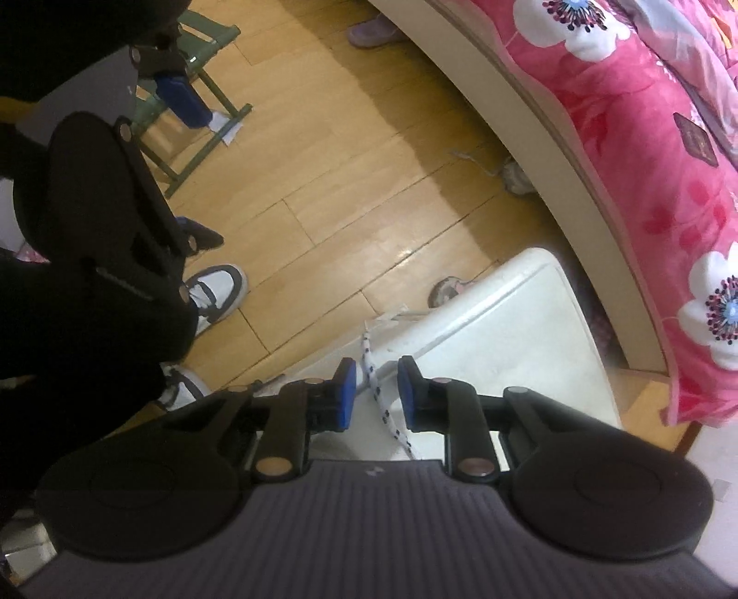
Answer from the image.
i need the depth for the spot at (396,341)
Tell me briefly. About 191 millimetres from the camera.
How long would a straight line from the spot at (467,133) to the spot at (335,254) be? Tell me briefly. My estimate is 484 millimetres.
From the camera's point of view, which is nearer: the spot at (546,188) or the spot at (467,133)? Tell me briefly. The spot at (546,188), I think.
How far is the spot at (135,238) from me, looking through this camera? Tell me briefly. About 93 millimetres from the camera.
Give me the depth of the spot at (388,9). Tell me briefly. It's 684 millimetres away.
please estimate depth for the spot at (335,254)
Tell me briefly. Estimated at 761 millimetres.
Camera-to-spot at (637,364) range? Tell me briefly. It's roughly 704 millimetres from the lens.
